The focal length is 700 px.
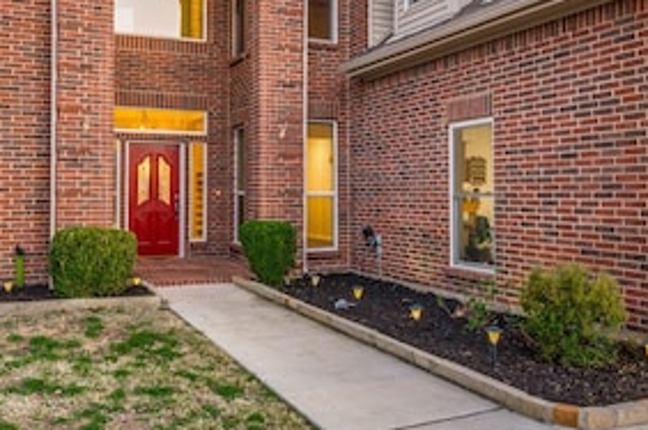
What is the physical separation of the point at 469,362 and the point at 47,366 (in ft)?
11.6

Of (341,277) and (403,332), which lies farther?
(341,277)

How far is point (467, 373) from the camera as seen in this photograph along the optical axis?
18.0 ft

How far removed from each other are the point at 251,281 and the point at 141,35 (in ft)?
16.3

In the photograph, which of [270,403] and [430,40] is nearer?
[270,403]

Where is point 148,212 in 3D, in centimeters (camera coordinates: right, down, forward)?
(-299, -8, 1250)

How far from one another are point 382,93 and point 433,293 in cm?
331

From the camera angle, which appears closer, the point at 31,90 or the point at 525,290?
the point at 525,290

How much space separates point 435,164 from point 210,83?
5.03m

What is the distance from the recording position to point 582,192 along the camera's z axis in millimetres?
6664

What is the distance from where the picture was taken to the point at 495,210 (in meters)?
8.04

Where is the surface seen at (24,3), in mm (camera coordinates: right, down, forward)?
(-3947, -2834, 9482)

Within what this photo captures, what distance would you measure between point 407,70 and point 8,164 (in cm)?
550

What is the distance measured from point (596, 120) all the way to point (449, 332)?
255 cm

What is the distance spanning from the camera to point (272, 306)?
29.0 feet

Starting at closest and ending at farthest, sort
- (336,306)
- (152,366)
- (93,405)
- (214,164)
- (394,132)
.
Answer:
(93,405), (152,366), (336,306), (394,132), (214,164)

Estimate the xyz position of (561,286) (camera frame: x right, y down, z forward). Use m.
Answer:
(1.92, 0.57, 5.53)

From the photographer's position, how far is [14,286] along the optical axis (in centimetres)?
951

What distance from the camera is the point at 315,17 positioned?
471 inches

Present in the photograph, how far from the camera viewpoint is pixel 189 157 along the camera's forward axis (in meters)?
12.6

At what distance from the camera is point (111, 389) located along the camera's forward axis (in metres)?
5.64

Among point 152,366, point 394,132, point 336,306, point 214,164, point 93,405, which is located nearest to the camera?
point 93,405

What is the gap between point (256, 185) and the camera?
10.8 m
